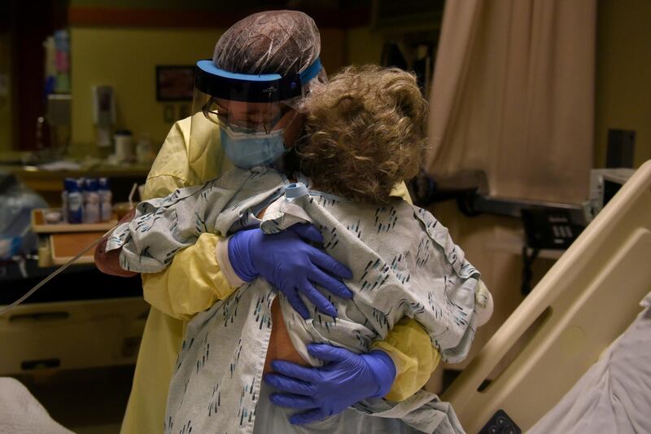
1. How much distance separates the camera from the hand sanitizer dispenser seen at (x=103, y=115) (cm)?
444.4 cm
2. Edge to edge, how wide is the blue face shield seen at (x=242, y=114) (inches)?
9.6 in
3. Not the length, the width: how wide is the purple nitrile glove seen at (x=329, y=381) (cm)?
11.1 cm
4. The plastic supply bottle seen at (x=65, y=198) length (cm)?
12.0 cm
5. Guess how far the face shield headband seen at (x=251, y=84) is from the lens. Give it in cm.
181.5 cm
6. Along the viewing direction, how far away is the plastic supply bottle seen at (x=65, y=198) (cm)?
307.6 cm
